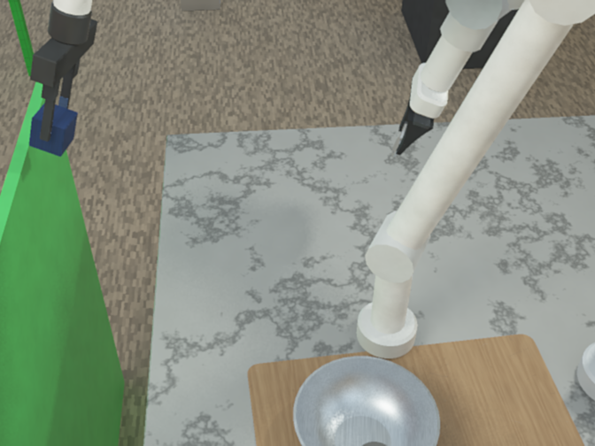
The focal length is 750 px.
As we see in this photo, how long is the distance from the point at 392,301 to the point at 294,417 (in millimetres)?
196

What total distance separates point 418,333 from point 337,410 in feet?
0.585

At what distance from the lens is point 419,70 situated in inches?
37.65

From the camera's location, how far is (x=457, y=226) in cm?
121.7

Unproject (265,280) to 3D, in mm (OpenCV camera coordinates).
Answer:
(-48, 86, 1128)

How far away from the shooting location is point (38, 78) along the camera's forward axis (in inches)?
37.33

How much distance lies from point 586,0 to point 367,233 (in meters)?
0.631

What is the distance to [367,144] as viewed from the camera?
4.511 ft

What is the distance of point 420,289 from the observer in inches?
43.98

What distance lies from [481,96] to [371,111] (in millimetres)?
2110

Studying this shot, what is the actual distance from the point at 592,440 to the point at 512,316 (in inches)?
8.06

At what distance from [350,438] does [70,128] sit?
1.897ft

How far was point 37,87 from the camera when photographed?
1284mm

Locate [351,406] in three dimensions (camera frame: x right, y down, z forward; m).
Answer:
(0.068, 0.233, 0.958)

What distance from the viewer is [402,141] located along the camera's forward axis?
98.7 centimetres

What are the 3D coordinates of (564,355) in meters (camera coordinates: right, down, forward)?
(0.361, 0.179, 1.033)

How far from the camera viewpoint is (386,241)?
894 mm

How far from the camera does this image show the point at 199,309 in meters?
1.084
